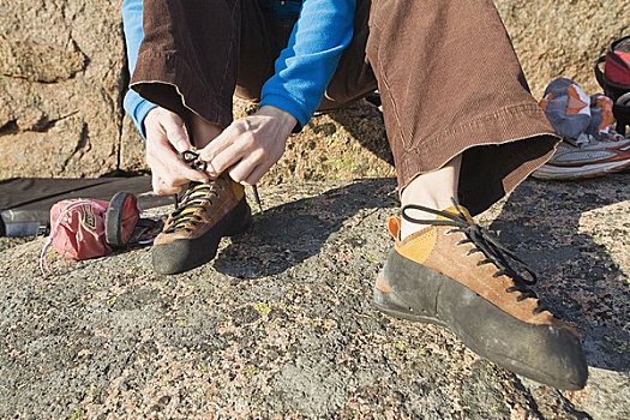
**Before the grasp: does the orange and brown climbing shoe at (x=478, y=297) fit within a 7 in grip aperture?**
Yes

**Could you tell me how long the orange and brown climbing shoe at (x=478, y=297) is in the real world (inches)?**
10.2 in

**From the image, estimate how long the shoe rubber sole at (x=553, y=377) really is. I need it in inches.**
9.0 in

